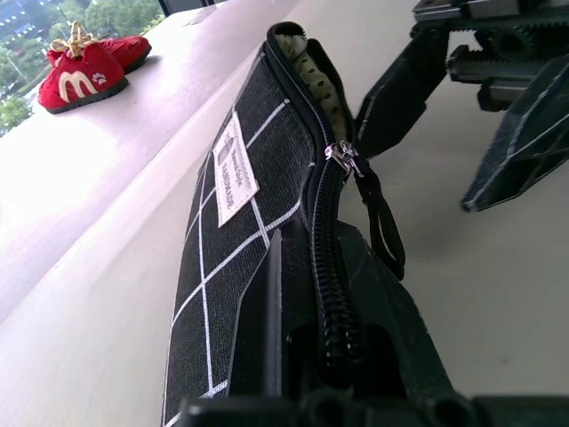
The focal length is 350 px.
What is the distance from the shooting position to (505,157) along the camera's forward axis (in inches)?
4.04

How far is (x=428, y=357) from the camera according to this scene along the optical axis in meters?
0.061

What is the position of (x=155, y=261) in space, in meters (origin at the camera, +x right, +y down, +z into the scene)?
(-0.078, 0.030, 0.217)

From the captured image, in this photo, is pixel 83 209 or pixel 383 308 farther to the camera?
pixel 83 209

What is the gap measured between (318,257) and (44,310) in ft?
0.710

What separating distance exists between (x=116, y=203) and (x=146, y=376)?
159 millimetres

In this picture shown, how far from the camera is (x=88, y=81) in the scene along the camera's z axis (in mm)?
476

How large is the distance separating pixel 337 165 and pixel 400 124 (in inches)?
3.44

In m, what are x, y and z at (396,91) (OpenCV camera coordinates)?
(0.053, -0.057, 0.164)

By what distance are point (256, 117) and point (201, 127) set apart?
0.626ft

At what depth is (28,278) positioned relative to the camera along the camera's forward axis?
0.244 metres

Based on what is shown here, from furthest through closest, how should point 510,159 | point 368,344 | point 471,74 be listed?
1. point 471,74
2. point 510,159
3. point 368,344

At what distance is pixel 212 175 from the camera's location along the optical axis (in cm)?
18.3

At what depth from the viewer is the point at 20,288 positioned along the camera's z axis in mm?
238

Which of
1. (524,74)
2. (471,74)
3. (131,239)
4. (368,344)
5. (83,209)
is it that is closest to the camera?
(368,344)

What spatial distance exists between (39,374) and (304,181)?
7.08 inches

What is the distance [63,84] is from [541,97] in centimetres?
55.6

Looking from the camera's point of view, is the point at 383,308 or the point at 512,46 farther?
the point at 512,46

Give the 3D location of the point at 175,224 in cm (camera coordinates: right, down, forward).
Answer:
(-7.2, 0.7, 23.7)

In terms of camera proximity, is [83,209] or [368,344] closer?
[368,344]

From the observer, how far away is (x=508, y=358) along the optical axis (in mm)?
124

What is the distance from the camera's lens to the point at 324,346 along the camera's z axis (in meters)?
0.061

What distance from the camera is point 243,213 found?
5.50 inches
